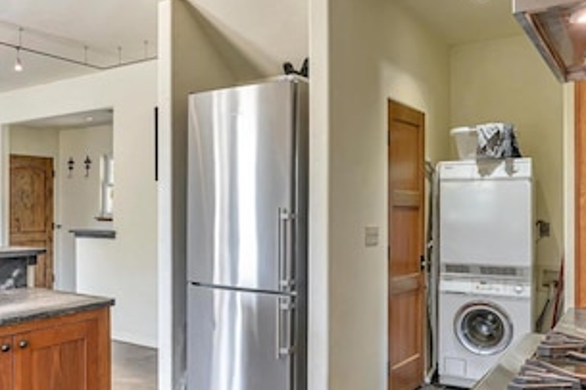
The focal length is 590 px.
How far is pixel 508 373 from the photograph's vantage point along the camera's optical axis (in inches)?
67.0

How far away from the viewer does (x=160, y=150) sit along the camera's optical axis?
3769 mm

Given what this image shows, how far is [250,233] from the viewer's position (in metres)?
3.43

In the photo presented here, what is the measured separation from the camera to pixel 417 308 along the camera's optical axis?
4641mm

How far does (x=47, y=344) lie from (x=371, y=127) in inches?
95.3

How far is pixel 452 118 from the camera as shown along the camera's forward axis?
18.0 ft

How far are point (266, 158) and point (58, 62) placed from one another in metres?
3.11

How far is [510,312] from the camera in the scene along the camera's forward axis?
446 cm

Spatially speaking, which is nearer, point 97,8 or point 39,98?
point 97,8

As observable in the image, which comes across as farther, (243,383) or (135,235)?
(135,235)

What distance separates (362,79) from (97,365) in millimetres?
2290

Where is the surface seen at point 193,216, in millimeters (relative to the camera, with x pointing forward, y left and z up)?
(3645, 638, -135)

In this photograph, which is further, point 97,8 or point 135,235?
point 135,235

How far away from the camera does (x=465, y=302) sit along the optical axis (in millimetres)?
4619

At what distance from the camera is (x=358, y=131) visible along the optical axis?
11.9 feet

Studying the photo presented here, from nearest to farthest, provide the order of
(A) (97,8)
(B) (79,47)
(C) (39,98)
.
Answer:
(A) (97,8) → (B) (79,47) → (C) (39,98)

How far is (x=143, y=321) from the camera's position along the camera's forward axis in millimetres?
5590

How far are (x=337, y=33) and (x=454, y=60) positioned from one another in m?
2.40

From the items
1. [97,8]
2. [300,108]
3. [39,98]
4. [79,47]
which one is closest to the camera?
[300,108]

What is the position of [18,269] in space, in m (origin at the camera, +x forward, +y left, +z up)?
(2.62, 1.30, -0.36)

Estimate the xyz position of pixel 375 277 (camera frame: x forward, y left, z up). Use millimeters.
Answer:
(3915, -506, -538)

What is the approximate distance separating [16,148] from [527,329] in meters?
5.92

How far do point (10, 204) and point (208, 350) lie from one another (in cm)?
455
